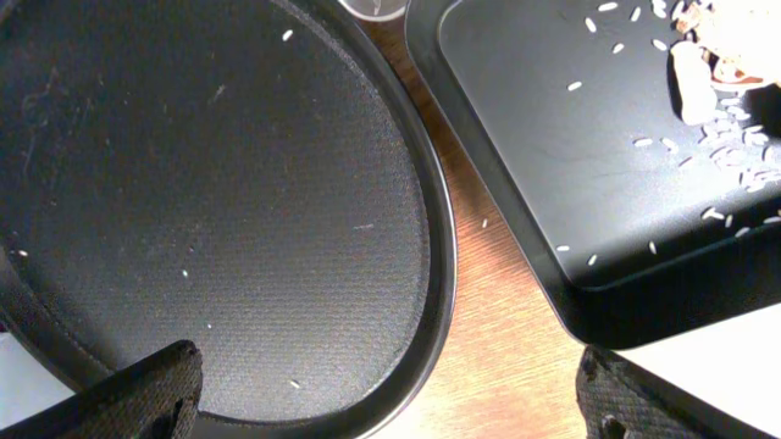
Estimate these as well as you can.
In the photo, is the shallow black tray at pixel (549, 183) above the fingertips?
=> Yes.
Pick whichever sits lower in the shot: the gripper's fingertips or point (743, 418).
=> Point (743, 418).
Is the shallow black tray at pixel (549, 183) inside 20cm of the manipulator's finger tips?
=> Yes.
